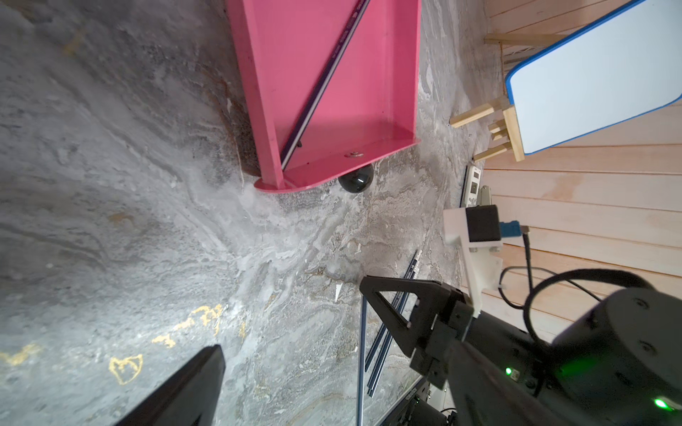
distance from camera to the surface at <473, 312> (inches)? Approx. 7.4in.
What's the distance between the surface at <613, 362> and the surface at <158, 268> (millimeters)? Approx. 246mm.
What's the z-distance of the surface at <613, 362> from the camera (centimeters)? Approx. 12.5cm.
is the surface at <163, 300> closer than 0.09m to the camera No.
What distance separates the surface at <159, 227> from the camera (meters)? Approx. 0.126m.
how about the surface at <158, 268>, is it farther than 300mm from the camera No.
